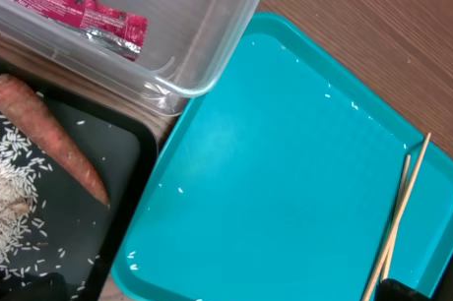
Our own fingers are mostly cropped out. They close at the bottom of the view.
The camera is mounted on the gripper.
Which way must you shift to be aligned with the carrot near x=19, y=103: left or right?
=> left
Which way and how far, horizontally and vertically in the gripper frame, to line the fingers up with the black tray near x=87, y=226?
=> Go 12.1 centimetres to the left and 9.1 centimetres down.
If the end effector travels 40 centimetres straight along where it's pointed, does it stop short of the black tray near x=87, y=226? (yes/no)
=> No.
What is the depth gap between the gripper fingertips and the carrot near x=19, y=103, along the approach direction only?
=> It's 16.2 centimetres.
